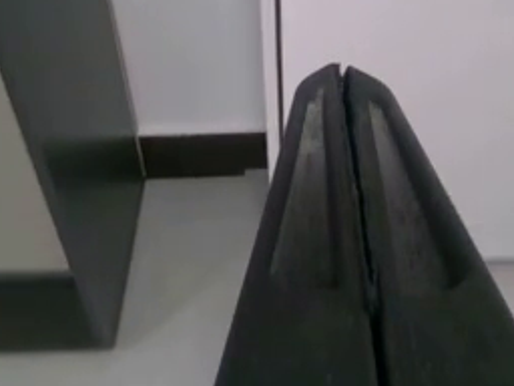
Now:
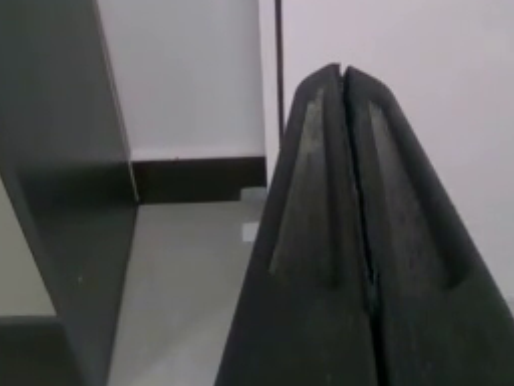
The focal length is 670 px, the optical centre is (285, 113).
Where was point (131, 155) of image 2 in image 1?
[138, 131]
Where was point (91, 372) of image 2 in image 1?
[101, 328]
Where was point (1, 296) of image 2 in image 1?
[19, 250]
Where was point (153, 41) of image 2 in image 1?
[161, 19]
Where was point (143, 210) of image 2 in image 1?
[150, 184]
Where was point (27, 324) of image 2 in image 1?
[42, 278]
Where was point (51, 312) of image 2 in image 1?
[65, 267]
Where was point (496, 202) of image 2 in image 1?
[481, 160]
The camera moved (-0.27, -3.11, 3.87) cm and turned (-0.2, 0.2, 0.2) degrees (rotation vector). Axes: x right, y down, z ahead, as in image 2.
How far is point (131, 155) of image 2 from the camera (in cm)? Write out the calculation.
In image 1: (138, 131)
Lens distortion: small
Corrected for the turn = (138, 131) rotated by (0.2, -0.2, -0.2) degrees = (136, 129)
Parallax in y = 129 - 155 = -26 px
Pixels from centre = 129 - 113 = 16 px
Depth = (focal length · move down - pixels from centre · move ahead) / parallax = (670 · (-3.11) - 16 · 3.87) / (-26) = (-2083.7 - 61.92) / (-26) = -2145.62 / (-26) = 82.5 cm
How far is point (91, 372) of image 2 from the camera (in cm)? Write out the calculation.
In image 1: (101, 328)
Lens distortion: small
Corrected for the turn = (101, 328) rotated by (0.2, -0.2, -0.2) degrees = (99, 326)
Parallax in y = 326 - 372 = -46 px
Pixels from centre = 326 - 113 = 213 px
Depth = (focal length · move down - pixels from centre · move ahead) / parallax = (670 · (-3.11) - 213 · 3.87) / (-46) = (-2083.7 - 824.31) / (-46) = -2908.01 / (-46) = 63.2 cm
